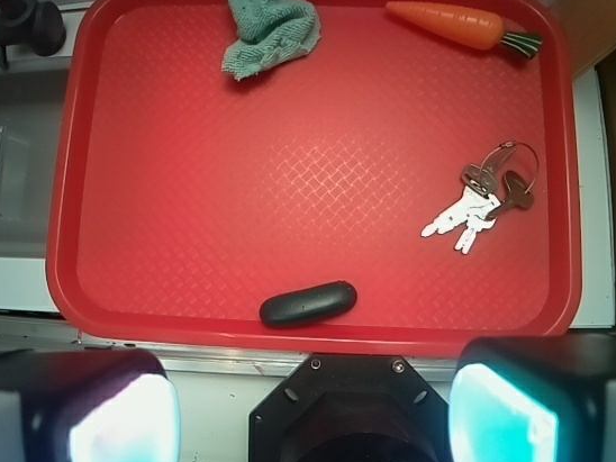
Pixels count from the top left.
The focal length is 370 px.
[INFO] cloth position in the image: (268, 26)
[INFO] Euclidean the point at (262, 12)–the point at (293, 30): 0.029 m
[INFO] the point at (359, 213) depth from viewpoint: 0.308 m
